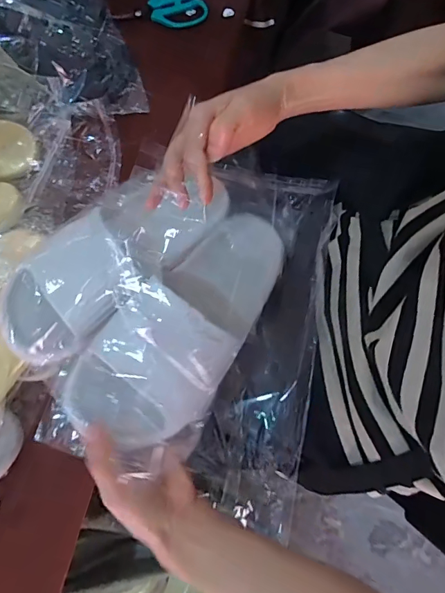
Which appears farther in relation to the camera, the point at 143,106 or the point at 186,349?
the point at 143,106

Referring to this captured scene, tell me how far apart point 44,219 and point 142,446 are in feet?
0.900

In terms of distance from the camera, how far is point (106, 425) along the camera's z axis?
1.205ft

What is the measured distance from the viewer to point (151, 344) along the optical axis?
0.355 metres

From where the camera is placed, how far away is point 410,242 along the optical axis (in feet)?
1.206

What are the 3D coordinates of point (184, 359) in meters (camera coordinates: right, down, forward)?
(-0.033, 0.044, 0.366)

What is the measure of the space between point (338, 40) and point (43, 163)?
25.96 inches

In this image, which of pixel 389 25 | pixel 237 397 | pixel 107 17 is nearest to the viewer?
pixel 237 397

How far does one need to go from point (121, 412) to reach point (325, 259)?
260mm

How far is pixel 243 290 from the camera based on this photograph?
438 mm

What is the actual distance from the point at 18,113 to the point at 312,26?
597 millimetres

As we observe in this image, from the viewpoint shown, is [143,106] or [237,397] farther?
[143,106]

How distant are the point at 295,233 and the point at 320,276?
0.244 feet

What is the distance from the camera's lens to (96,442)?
1.185ft

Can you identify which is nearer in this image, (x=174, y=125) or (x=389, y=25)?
(x=174, y=125)

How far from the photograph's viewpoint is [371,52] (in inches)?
13.68

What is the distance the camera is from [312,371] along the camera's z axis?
0.481 m

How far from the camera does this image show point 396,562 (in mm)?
1077

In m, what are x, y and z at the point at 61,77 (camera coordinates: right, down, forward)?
(-0.216, -0.297, 0.494)

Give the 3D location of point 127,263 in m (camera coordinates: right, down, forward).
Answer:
(-0.086, -0.036, 0.370)

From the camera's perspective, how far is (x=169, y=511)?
382 mm

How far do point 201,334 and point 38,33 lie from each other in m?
0.444

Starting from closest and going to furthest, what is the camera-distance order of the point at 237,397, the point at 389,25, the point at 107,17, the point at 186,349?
the point at 186,349
the point at 237,397
the point at 107,17
the point at 389,25
